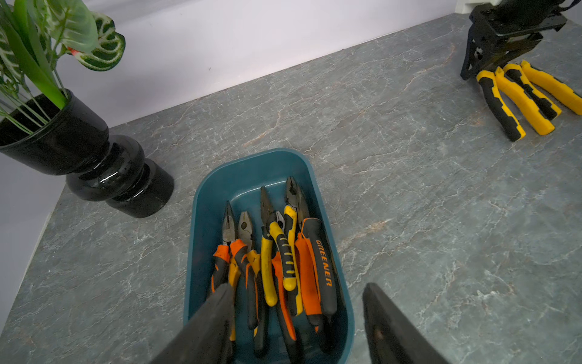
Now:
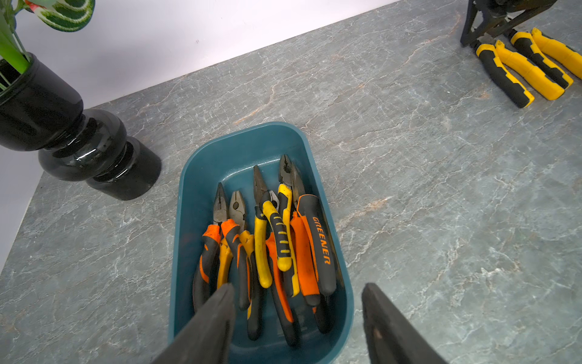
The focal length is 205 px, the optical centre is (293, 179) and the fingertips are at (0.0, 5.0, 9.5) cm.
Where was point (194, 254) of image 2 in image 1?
[205, 273]
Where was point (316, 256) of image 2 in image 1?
[318, 278]
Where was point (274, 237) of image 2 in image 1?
[279, 257]
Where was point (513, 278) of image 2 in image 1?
[509, 302]
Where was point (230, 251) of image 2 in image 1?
[238, 270]
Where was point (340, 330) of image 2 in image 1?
[341, 350]
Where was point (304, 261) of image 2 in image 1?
[307, 281]
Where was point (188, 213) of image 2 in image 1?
[200, 232]
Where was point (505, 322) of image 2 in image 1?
[501, 345]
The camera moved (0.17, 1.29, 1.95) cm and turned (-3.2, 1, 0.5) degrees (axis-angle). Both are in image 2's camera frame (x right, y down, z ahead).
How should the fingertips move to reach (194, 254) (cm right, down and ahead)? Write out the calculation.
Same point in image 1: (205, 273)
Lens distortion: small, but non-square pixels can throw off triangulation
Depth by eye ~ 23.0 cm
Right of the camera ~ -11.2 cm
Down from the camera ~ 7.9 cm
From the fingertips = (right, down, depth) - fingertips = (-11.2, 7.9, 23.0) - (0.0, 5.0, 9.5) = (-11.2, 2.9, 13.5) cm
Would closing now pinch that exact spot? no
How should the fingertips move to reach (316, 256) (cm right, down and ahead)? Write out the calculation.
Same point in image 1: (318, 278)
Lens distortion: small
Corrected for the turn = (318, 278) rotated by (3.2, -1, -0.5) degrees = (315, 264)
Disparity in y = 264 - 256 = 8 px, too small to triangulate
Depth by eye ~ 17.7 cm
Right of the camera ~ 1.9 cm
Down from the camera ~ 6.2 cm
From the fingertips = (right, down, depth) - fingertips = (1.9, 6.2, 17.7) - (0.0, 5.0, 9.5) = (1.9, 1.2, 8.2) cm
Would closing now pinch that exact spot? no
